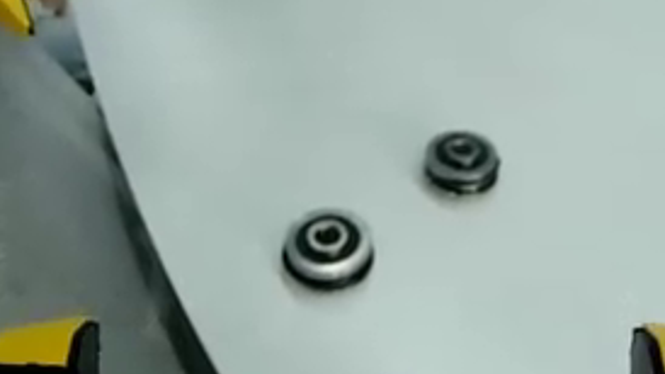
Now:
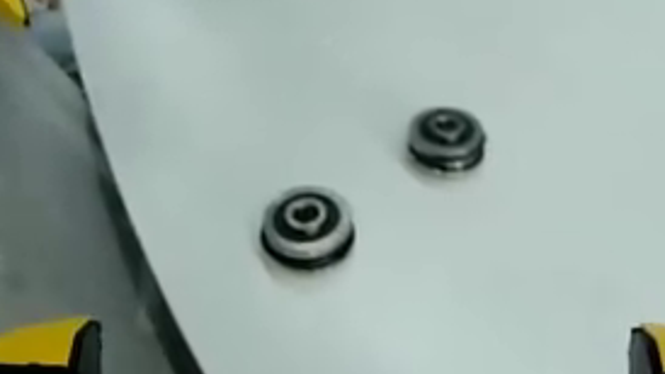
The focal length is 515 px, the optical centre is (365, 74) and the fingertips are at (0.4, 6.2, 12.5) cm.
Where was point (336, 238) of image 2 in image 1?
[356, 260]
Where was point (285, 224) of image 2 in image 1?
[307, 246]
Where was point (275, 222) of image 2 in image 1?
[297, 243]
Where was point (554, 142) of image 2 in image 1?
[565, 164]
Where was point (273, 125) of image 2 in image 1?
[289, 145]
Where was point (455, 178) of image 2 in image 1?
[470, 201]
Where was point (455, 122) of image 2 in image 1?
[470, 146]
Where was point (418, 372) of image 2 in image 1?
out of view
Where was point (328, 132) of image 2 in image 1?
[341, 153]
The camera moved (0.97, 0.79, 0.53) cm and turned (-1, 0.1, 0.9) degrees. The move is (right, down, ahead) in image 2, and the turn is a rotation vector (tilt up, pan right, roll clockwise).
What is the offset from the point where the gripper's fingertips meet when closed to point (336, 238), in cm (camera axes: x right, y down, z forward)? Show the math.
In image 1: (356, 260)
Lens distortion: small
Without the rotation = (356, 260) rotated by (1, -0.1, -0.9) degrees = (358, 250)
Parallax in x = 358 - 336 = 22 px
Pixels from centre = 358 - 365 = -7 px
Depth = (focal length * move right - pixels from centre * move ahead) / parallax = (515 * 0.97 - (-7) * 0.53) / 22 = (499.55 - (-3.71)) / 22 = 503.26 / 22 = 22.9 cm
Right of the camera: about -1.3 cm
Down from the camera: about 7.5 cm
From the fingertips = (right, down, depth) - fingertips = (-1.3, 7.5, 22.9) - (0.4, 6.2, 12.5) = (-1.7, 1.3, 10.4) cm
Between the fingers? no
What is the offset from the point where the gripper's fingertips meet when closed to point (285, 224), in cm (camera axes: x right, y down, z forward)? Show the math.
In image 1: (307, 246)
Lens distortion: small
Without the rotation = (307, 246) rotated by (1, -0.1, -0.9) degrees = (309, 237)
Parallax in x = 309 - 285 = 24 px
Pixels from centre = 309 - 365 = -56 px
Depth = (focal length * move right - pixels from centre * move ahead) / parallax = (515 * 0.97 - (-56) * 0.53) / 24 = (499.55 - (-29.68)) / 24 = 529.23 / 24 = 22.1 cm
Right of the camera: about -3.6 cm
Down from the camera: about 6.7 cm
From the fingertips = (right, down, depth) - fingertips = (-3.6, 6.7, 22.1) - (0.4, 6.2, 12.5) = (-4.0, 0.5, 9.6) cm
Between the fingers? no
